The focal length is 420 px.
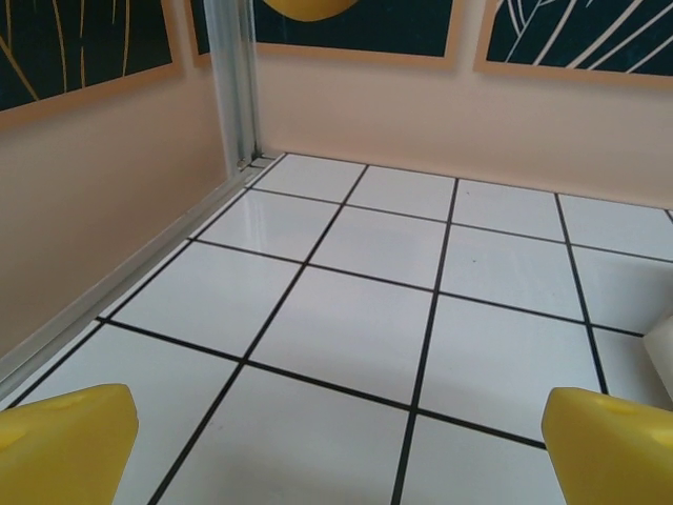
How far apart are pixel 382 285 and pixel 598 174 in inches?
11.85

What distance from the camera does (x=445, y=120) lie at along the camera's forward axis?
0.46m

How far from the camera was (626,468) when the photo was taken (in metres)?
0.07

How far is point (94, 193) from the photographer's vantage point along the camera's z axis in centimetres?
33.3

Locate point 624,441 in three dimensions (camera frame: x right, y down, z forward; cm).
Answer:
(4.9, 3.1, 7.0)

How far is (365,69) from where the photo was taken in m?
0.46

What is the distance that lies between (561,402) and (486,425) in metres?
0.14

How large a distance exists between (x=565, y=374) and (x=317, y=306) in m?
0.15

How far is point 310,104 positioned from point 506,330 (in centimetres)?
35.1

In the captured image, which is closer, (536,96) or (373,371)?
(373,371)

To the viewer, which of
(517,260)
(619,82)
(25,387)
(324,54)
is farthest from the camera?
(324,54)

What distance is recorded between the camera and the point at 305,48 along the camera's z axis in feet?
1.52

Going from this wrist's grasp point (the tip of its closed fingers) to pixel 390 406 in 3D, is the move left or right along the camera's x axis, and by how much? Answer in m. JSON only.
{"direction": "right", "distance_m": 0.028}

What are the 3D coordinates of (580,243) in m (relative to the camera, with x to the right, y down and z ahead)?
(0.209, -0.010, 0.350)

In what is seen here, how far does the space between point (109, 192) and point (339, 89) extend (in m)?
0.27

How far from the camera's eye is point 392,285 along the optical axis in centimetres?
30.0

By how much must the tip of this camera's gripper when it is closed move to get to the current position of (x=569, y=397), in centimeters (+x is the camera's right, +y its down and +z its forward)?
(4.7, -0.5, -0.8)

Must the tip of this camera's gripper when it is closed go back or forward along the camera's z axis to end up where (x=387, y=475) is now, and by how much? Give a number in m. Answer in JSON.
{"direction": "forward", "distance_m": 0.096}

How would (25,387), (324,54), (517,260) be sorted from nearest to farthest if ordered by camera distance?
1. (25,387)
2. (517,260)
3. (324,54)

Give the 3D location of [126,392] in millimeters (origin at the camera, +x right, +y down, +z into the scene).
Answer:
(-46, 31, 92)

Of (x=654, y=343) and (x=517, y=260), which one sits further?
(x=517, y=260)

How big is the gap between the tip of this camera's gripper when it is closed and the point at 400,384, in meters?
0.15

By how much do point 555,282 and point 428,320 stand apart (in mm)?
110

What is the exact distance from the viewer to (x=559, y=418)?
88 millimetres

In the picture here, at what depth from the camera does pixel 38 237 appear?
29.1cm

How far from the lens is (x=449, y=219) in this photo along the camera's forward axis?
1.245 feet

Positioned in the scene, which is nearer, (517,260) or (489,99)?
(517,260)
